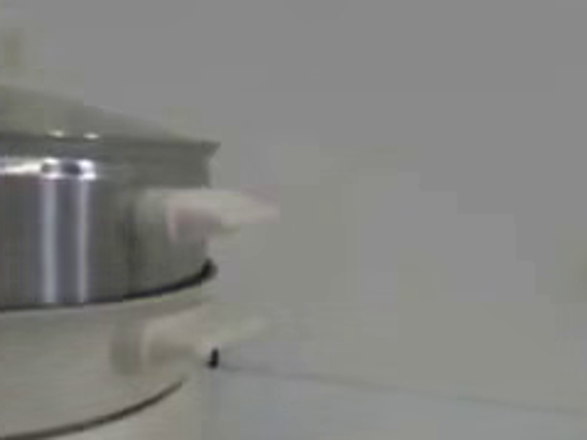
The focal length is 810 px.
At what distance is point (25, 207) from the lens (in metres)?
0.35

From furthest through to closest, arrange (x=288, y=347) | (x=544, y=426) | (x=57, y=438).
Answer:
(x=288, y=347), (x=544, y=426), (x=57, y=438)

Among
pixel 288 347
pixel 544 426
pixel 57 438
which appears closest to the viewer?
pixel 57 438

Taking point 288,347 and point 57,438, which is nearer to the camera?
point 57,438

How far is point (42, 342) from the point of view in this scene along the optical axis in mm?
358

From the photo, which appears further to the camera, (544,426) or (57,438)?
(544,426)

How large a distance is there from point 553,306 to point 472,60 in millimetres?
229

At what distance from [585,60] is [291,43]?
0.26 metres

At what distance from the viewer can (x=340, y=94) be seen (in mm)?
739

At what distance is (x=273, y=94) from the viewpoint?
0.76 metres

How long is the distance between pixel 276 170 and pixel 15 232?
16.57 inches

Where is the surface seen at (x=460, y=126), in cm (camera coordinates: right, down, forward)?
(14.9, -8.2, 71.2)

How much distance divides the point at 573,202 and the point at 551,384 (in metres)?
0.17

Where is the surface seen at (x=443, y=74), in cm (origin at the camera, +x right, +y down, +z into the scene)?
(13.3, -12.6, 71.3)

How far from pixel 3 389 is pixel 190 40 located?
482 millimetres

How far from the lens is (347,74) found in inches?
29.00

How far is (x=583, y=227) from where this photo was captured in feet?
2.27

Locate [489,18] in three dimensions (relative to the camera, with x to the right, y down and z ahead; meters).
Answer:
(0.171, -0.173, 0.700)

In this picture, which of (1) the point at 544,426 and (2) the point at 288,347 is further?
(2) the point at 288,347

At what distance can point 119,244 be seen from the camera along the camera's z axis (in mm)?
379

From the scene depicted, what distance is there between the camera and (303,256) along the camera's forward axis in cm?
75.4

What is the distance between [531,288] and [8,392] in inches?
19.11

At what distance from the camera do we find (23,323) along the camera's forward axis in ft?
1.14
